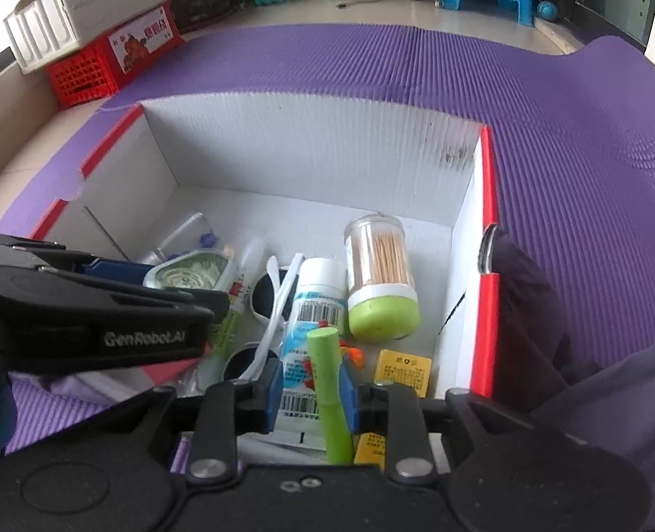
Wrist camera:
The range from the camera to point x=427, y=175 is 245 mm.
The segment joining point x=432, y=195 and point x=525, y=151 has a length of 221 mm.
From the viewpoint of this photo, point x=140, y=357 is 94 mm away.
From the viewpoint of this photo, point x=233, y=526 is 40 mm away.
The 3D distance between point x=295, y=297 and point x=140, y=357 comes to 142 mm.
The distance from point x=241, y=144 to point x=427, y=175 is 149 mm.
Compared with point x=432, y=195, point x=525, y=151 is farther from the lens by 112 mm.
